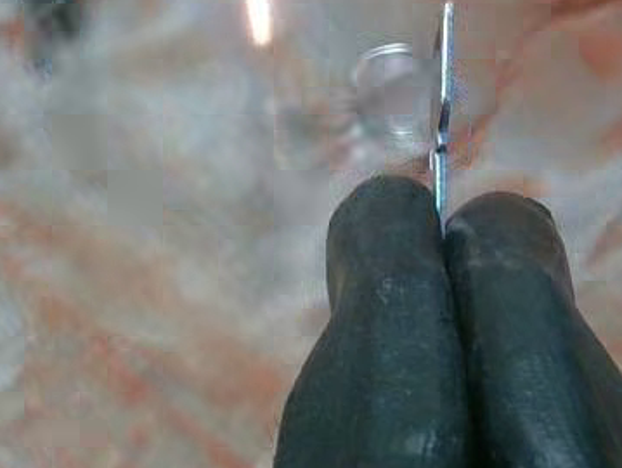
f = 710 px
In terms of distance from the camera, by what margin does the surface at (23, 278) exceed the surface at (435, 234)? About 36.2 cm
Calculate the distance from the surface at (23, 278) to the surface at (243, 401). About 15.7 cm
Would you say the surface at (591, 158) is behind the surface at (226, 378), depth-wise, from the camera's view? No
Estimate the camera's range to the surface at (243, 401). About 41.4 cm
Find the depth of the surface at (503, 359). About 6.3 cm
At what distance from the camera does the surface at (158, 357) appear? About 42.9 cm
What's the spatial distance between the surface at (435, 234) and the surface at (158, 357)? About 36.4 cm
